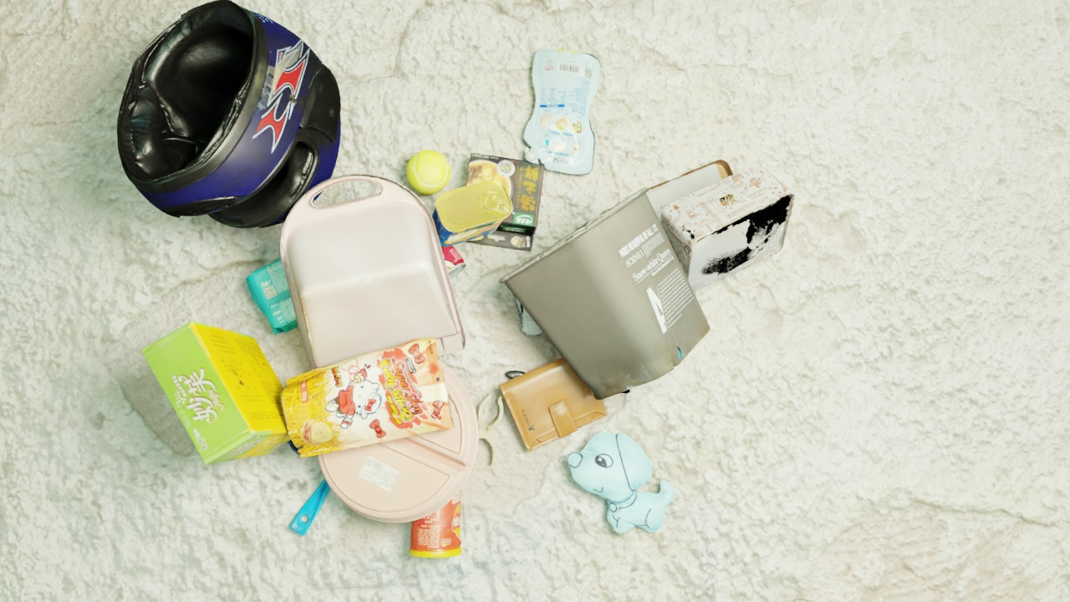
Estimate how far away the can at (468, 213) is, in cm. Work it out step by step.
Endpoints: (435, 222), (511, 202)
Actual size ≈ 10.9 cm
Apparent size = √((511 − 435)² + (222 − 202)²) = 79 px
Focal length ≈ 770 px
Distance from the camera = focal length × actual size ÷ apparent size = 770 × 10.9 ÷ 79 = 106.2 cm
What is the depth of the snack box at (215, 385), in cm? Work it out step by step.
Endpoints: (186, 324), (260, 455)
Actual size ≈ 19.1 cm
Apparent size = √((260 − 186)² + (455 − 324)²) = 150 px
Distance from the camera = focal length × actual size ÷ apparent size = 770 × 19.1 ÷ 150 = 98.0 cm
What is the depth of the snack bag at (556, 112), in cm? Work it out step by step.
Endpoints: (565, 50), (554, 172)
Actual size ≈ 18.8 cm
Apparent size = √((565 − 554)² + (172 − 50)²) = 122 px
Distance from the camera = focal length × actual size ÷ apparent size = 770 × 18.8 ÷ 122 = 118.7 cm
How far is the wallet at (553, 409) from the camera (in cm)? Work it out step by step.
Endpoints: (521, 439), (603, 402)
Actual size ≈ 13.0 cm
Apparent size = √((603 − 521)² + (439 − 402)²) = 90 px
Distance from the camera = focal length × actual size ÷ apparent size = 770 × 13.0 ÷ 90 = 111.2 cm
